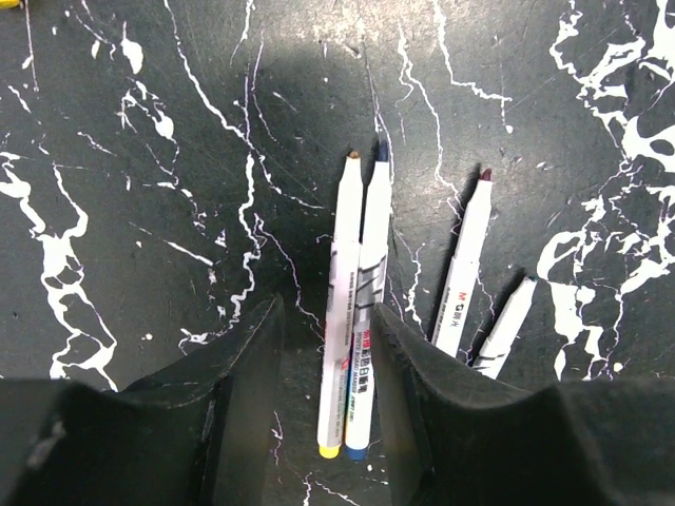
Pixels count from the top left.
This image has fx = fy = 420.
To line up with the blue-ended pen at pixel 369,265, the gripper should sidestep right.
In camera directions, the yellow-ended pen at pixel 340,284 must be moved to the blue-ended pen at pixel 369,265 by 1.0 cm right, 0.7 cm up and 0.1 cm back.
